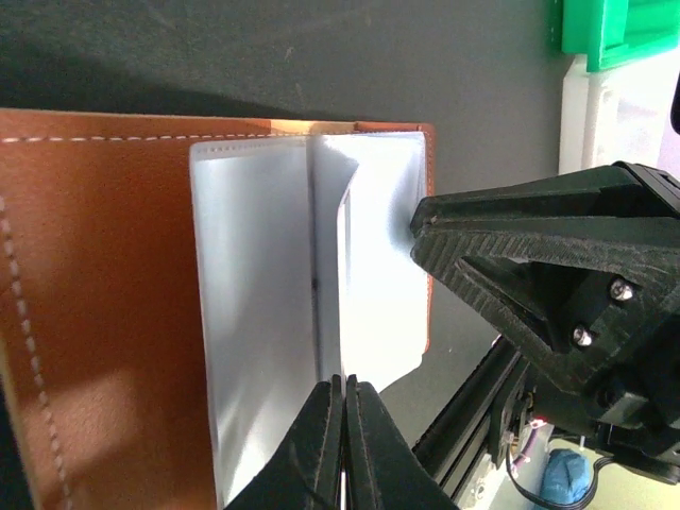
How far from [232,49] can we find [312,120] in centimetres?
3.1

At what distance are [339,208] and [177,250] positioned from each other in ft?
0.160

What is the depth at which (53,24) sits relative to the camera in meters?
0.067

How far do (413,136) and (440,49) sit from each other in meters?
0.048

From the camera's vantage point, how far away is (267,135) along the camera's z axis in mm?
97

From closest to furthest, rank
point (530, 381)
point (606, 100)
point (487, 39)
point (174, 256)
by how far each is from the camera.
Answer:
point (174, 256) < point (487, 39) < point (606, 100) < point (530, 381)

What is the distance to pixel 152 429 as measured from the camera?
0.085 metres

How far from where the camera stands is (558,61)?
1.128 ft

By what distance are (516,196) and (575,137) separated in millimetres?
289

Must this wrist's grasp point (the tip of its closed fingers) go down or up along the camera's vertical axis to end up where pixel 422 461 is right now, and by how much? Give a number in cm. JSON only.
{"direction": "down", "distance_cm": 9.0}

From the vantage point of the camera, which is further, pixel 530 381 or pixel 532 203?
pixel 530 381

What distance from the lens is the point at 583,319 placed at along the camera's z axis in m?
0.135

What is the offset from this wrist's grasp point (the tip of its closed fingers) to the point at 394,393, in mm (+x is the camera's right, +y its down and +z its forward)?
(24, 29, 95)

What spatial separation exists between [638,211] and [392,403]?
12.4cm

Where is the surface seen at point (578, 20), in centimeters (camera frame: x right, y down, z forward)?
(18.3, -18.3, 31.7)

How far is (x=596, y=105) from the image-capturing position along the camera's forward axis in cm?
34.0

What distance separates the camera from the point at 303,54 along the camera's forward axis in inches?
4.43

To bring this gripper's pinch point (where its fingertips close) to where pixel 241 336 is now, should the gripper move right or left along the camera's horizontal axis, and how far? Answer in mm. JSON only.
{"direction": "left", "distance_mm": 24}

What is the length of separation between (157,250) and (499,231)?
0.324ft

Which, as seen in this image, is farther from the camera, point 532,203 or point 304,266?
point 532,203

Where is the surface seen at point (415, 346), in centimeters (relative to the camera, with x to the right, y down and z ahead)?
(3.3, 3.9, 18.3)

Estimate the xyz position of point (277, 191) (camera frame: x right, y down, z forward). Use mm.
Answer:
(-15, -16, 101)

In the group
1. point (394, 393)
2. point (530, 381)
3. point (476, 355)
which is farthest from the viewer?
point (530, 381)

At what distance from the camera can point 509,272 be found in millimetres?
147

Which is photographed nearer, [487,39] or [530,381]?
[487,39]

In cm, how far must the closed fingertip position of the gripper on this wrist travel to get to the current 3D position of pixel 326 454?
3.4

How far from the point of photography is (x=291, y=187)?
0.105 m
